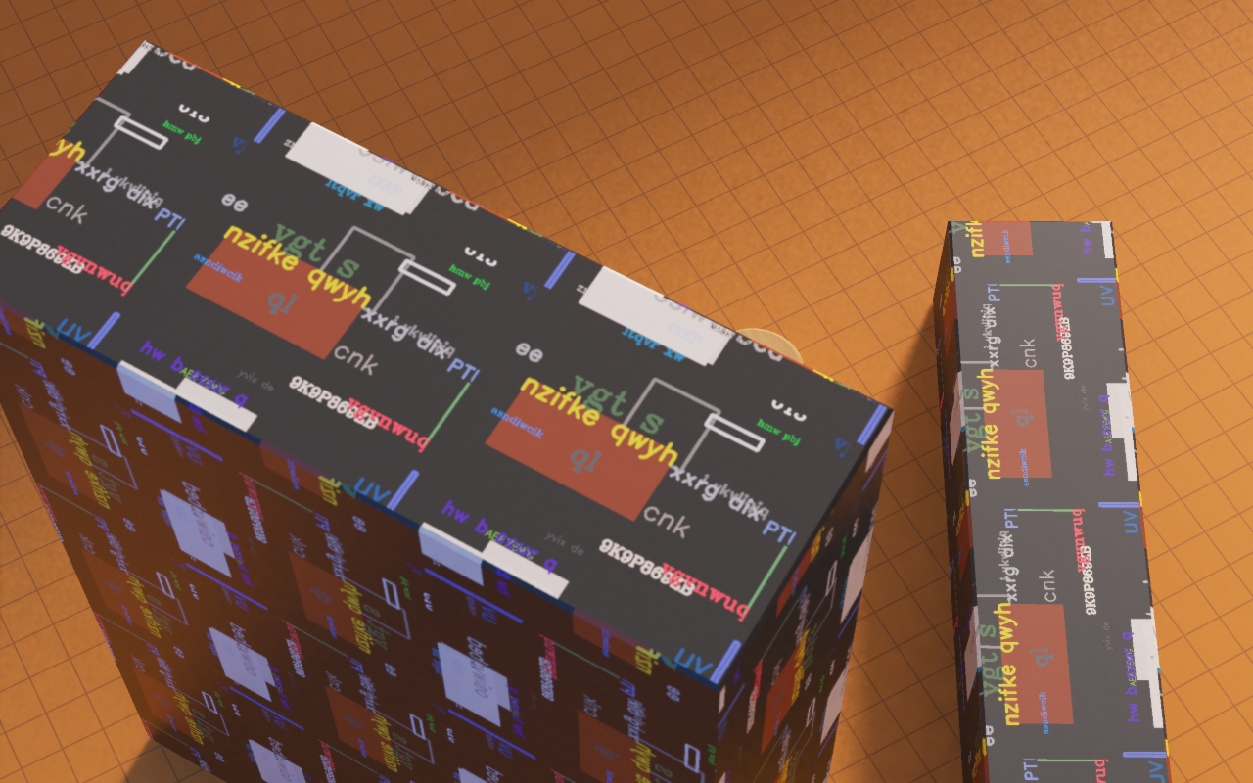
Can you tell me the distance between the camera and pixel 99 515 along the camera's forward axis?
49.0 cm

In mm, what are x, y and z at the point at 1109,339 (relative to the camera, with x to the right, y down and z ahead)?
(119, -13, 620)

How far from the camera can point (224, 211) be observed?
17.13 inches

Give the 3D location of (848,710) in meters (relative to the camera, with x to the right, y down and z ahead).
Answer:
(0.054, 0.078, 0.613)

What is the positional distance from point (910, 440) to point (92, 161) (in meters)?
0.274

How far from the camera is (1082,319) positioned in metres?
0.623

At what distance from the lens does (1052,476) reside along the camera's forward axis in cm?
60.1

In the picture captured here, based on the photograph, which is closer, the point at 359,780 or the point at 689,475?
the point at 689,475

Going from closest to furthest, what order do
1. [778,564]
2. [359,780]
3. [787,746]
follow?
[778,564] < [787,746] < [359,780]

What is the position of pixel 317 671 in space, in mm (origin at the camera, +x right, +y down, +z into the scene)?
(-61, 55, 494)

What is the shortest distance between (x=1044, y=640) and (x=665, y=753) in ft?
0.587

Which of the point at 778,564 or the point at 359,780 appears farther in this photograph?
the point at 359,780

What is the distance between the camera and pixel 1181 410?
2.149 ft

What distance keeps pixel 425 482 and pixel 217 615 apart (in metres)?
0.108

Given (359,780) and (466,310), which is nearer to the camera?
(466,310)

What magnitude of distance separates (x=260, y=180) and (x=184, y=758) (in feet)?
0.704

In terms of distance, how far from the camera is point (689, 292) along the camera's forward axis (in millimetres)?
674

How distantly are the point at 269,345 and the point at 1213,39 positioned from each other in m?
0.383

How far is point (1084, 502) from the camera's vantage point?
0.597 meters

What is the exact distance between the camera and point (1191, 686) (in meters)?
0.616

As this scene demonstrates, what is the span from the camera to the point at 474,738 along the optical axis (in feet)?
1.556

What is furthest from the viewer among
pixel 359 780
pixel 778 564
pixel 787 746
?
pixel 359 780

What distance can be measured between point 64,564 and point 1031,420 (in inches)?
9.61
